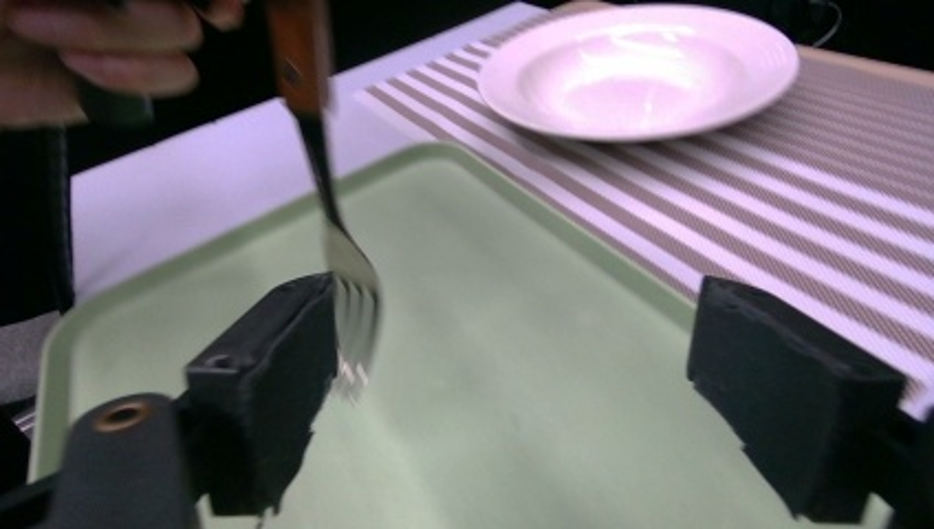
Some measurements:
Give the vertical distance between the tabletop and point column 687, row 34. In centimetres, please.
2.7 cm
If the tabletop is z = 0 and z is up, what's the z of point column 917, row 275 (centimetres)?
0.0 cm
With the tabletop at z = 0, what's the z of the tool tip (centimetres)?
10.3 cm
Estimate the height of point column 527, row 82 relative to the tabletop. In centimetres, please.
2.3 cm
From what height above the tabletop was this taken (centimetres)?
18.7 cm
